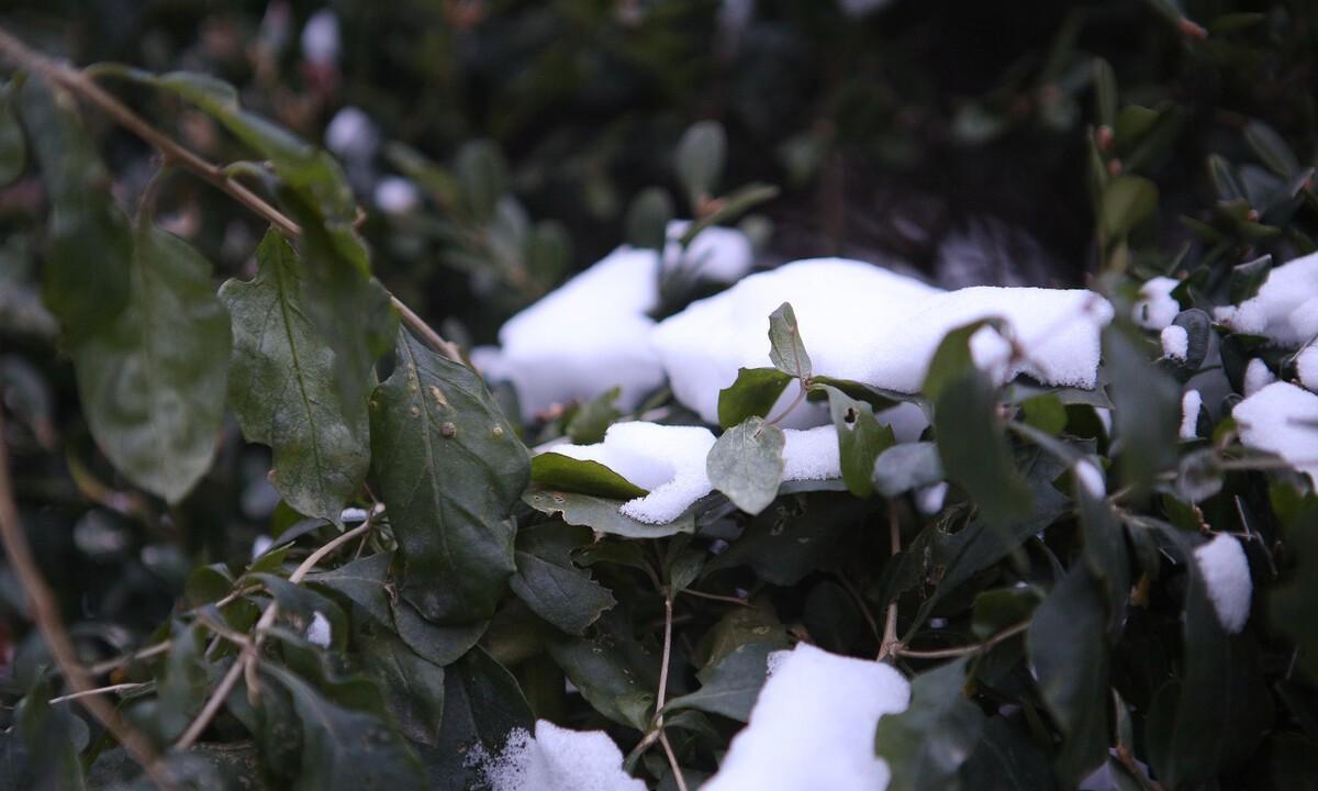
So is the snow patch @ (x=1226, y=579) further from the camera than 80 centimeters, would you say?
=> Nope
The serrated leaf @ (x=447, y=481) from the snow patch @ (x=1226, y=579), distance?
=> 19.0 centimeters
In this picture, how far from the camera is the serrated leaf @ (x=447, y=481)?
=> 34.6 centimeters
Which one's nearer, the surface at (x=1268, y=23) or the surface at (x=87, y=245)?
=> The surface at (x=87, y=245)
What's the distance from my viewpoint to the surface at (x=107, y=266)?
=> 30.7 centimeters
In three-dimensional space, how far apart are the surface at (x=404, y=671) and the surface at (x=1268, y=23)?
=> 36.4 centimeters
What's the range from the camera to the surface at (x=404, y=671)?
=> 34.3 centimeters
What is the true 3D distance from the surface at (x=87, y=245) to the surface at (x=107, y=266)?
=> 0.6 centimeters
